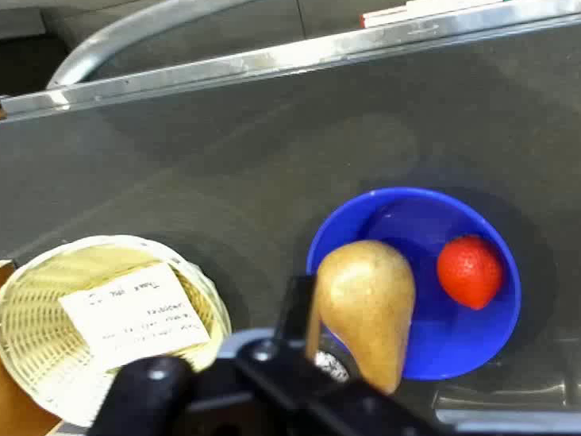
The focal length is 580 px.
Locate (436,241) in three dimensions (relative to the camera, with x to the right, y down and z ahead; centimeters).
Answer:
(9.9, 1.6, 38.7)

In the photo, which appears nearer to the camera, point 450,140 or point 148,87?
point 450,140

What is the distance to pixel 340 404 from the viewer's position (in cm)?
9.2

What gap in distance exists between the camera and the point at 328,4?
47.09 inches

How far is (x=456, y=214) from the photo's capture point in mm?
373

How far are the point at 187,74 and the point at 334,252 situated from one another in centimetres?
16.9

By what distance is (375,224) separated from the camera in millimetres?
402

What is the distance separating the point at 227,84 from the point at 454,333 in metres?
0.232

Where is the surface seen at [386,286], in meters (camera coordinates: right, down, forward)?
(0.059, 0.042, 0.354)

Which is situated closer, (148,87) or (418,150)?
(418,150)

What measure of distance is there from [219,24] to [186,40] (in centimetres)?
9.3

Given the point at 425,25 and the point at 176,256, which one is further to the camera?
the point at 176,256

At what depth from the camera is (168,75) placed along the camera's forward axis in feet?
1.446

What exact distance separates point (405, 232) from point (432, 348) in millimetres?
85

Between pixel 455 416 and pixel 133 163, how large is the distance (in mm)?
317

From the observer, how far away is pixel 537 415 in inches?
16.38

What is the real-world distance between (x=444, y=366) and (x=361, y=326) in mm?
76

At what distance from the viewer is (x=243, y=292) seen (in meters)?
0.474

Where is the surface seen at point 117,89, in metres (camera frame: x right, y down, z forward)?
(-0.126, -0.095, 0.457)

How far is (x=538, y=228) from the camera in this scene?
361 millimetres

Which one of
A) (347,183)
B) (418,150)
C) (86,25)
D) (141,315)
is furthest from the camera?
(86,25)

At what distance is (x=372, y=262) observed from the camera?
0.359m

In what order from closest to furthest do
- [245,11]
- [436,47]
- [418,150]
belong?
1. [436,47]
2. [418,150]
3. [245,11]
